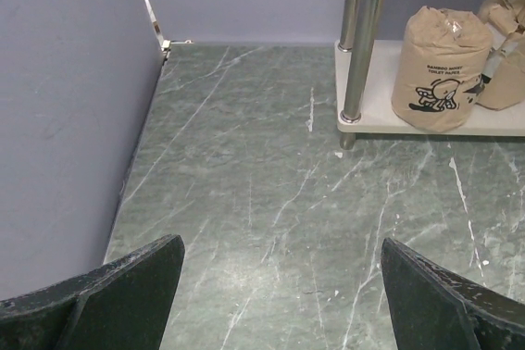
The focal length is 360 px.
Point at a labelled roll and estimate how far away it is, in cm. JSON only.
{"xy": [447, 43], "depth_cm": 41.5}
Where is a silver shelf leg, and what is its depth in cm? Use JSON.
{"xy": [346, 27], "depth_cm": 57.3}
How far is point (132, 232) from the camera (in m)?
0.51
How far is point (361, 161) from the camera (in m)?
0.57
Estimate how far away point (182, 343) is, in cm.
43.3
